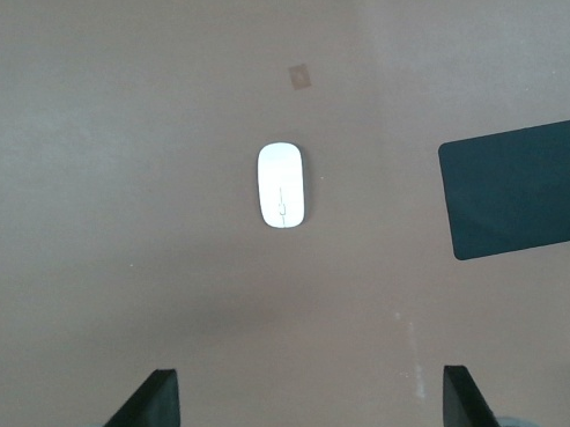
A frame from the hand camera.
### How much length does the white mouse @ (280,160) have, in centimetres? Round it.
11

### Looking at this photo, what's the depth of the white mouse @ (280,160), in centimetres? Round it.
59

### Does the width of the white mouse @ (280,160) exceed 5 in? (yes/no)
no

